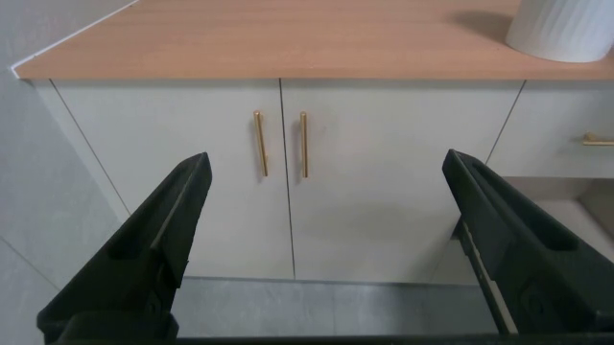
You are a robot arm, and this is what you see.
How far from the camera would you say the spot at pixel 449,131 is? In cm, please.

The spot at pixel 449,131 is at a depth of 53 cm.

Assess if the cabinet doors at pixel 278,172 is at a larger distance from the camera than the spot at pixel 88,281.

yes

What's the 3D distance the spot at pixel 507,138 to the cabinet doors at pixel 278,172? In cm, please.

The direct distance between the spot at pixel 507,138 and the cabinet doors at pixel 278,172 works out to 41 cm.

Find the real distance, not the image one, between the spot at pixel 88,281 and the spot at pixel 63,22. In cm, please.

Straight-line distance, the spot at pixel 88,281 to the spot at pixel 63,22: 71 cm.

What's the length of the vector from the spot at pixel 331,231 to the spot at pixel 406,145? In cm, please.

Going straight from the spot at pixel 331,231 to the spot at pixel 406,145 covers 29 cm.

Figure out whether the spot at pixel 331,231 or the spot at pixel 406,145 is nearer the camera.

Of the spot at pixel 406,145 and the spot at pixel 331,231, the one in front from the camera's view is the spot at pixel 406,145.

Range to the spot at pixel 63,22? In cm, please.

The spot at pixel 63,22 appears at a camera distance of 57 cm.

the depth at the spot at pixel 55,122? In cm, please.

From the look of it, the spot at pixel 55,122 is 55 cm from the camera.

